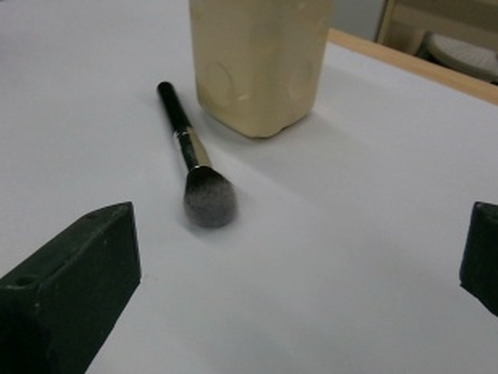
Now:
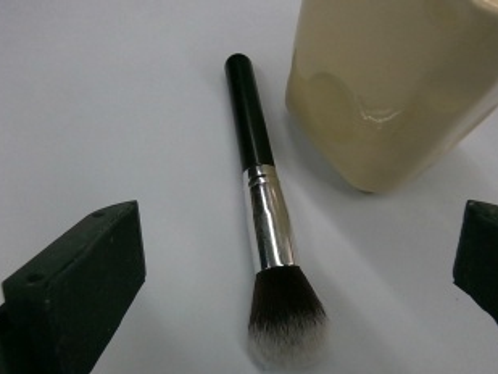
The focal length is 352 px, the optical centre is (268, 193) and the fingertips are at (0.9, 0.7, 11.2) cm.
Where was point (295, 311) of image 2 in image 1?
[209, 177]
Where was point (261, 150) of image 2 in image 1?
[184, 121]
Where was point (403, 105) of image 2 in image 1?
[249, 59]
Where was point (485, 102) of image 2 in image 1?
[292, 49]
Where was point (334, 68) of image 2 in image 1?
[213, 56]
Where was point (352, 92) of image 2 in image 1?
[226, 66]
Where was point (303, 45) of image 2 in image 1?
[196, 51]
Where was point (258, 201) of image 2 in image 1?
[183, 141]
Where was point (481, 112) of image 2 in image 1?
[297, 62]
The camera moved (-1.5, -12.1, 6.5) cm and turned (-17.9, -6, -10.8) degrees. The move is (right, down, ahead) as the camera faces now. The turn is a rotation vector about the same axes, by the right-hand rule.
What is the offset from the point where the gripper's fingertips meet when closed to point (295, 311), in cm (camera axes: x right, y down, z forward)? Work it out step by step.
In image 1: (209, 177)
Lens distortion: small
With the camera's turn undone = (209, 177) rotated by (17.9, 6, 10.8) degrees = (259, 55)
Disparity in y = 55 - 311 = -256 px
Pixels from centre = 55 - 193 = -138 px
Depth = (focal length · move down - pixels from centre · move ahead) / disparity = (352 · (-12.1) - (-138) · 6.5) / (-256) = (-4259.2 - (-897)) / (-256) = -3362.2 / (-256) = 13.1 cm
Right of the camera = (x - centre x) · depth / focal length = (295 - 268) · 13.1 / 352 = 1.0 cm
Down from the camera = (y - centre y) · depth / focal length = (311 - 193) · 13.1 / 352 = 4.4 cm
Offset = (right, down, depth) - fingertips = (1.0, 4.4, 13.1) - (0.9, 0.7, 11.2) = (0.1, 3.7, 1.9) cm
Between the fingers? no
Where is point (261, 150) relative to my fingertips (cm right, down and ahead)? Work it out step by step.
In image 1: (184, 121)
Lens distortion: small
With the camera's turn undone = (184, 121) rotated by (17.9, 6, 10.8) degrees = (242, -16)
Disparity in y = -16 - 150 = -166 px
Pixels from centre = -16 - 193 = -209 px
Depth = (focal length · move down - pixels from centre · move ahead) / disparity = (352 · (-12.1) - (-209) · 6.5) / (-166) = (-4259.2 - (-1358.5)) / (-166) = -2900.7 / (-166) = 17.5 cm
Right of the camera = (x - centre x) · depth / focal length = (261 - 268) · 17.5 / 352 = -0.3 cm
Down from the camera = (y - centre y) · depth / focal length = (150 - 193) · 17.5 / 352 = -2.1 cm
Offset = (right, down, depth) - fingertips = (-0.3, -2.1, 17.5) - (0.9, 0.7, 11.2) = (-1.2, -2.8, 6.3) cm
Between the fingers? no
